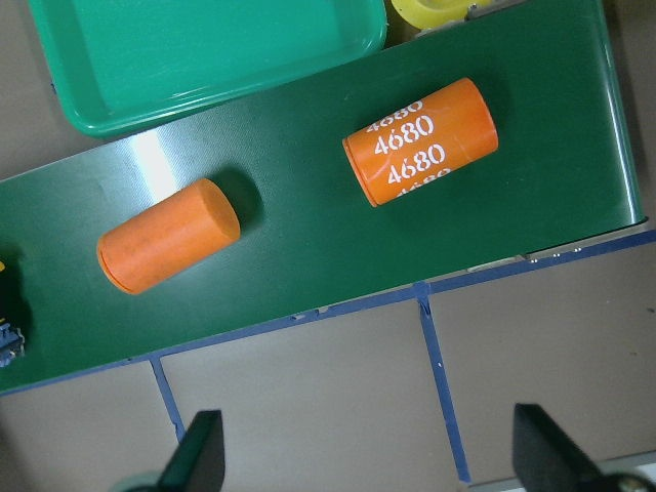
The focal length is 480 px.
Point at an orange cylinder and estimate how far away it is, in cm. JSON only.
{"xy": [445, 130], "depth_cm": 25.1}
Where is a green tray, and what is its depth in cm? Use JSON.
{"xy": [135, 66], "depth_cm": 37.6}
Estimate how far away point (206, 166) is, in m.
0.320
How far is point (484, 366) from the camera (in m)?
0.407
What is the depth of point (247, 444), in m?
0.443
